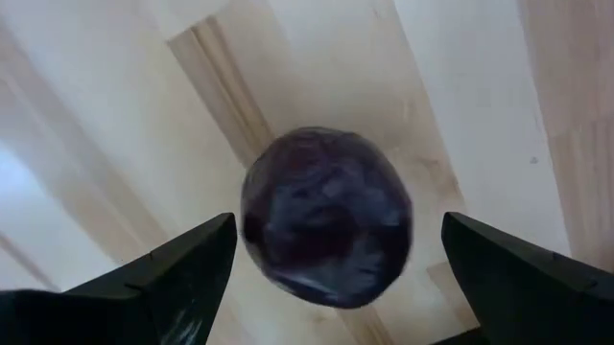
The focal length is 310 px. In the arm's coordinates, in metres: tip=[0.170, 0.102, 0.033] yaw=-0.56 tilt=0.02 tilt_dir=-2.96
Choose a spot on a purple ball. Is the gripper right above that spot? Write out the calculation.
Purple ball: pixel (327, 202)
Where the gripper would land: (342, 227)
Error right in the image: about -0.006 m
Error up in the image: about 0.014 m
Image right, in the arm's axes = (cos(yaw), sin(yaw)) = (cos(-0.56), sin(-0.56)) = (0.847, -0.531)
Image up, in the arm's axes = (-sin(yaw), cos(yaw)) = (0.531, 0.847)
Move = error right * image right + error up * image up = -0.006 * (0.847, -0.531) + 0.014 * (0.531, 0.847) = (0.002, 0.015) m
New position = tip + move = (0.170, 0.102) + (0.002, 0.015) = (0.172, 0.117) m
Distance to move = sqrt(0.002^2 + 0.015^2) = 0.015 m
Lined up (within 0.02 m)? 0.015 < 0.02, so yes
